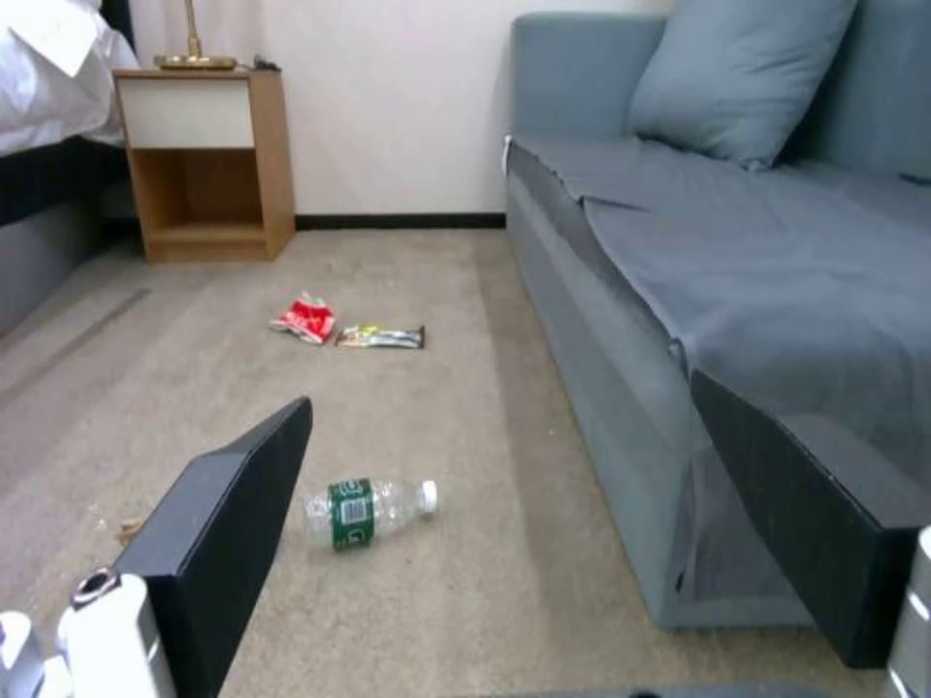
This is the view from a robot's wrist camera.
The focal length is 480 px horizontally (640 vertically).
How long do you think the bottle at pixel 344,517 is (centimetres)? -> 17.6 cm
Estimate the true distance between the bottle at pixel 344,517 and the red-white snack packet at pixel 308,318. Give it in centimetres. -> 63.5 cm
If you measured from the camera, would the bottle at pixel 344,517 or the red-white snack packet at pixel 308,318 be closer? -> The bottle
